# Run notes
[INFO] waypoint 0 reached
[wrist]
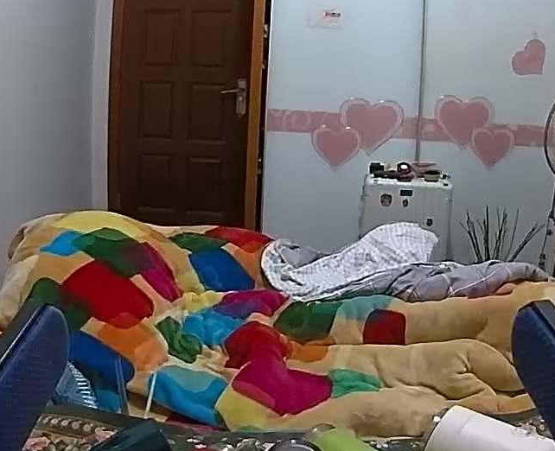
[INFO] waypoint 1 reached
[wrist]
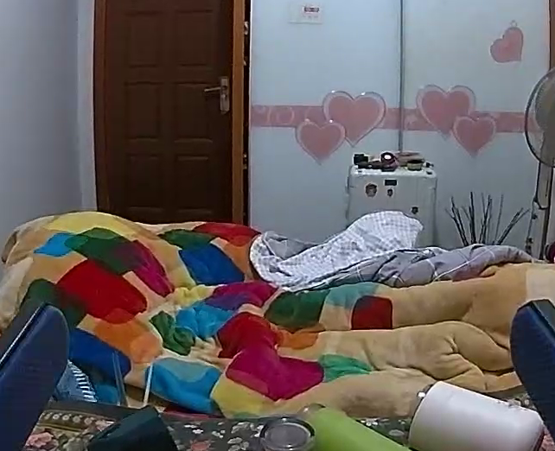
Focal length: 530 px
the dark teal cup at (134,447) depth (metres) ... 0.5
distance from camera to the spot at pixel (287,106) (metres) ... 2.4
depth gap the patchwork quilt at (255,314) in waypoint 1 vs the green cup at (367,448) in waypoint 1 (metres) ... 0.5
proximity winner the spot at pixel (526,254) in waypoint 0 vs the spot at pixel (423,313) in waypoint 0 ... spot at pixel (423,313) in waypoint 0
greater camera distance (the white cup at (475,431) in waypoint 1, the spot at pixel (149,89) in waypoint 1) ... spot at pixel (149,89) in waypoint 1
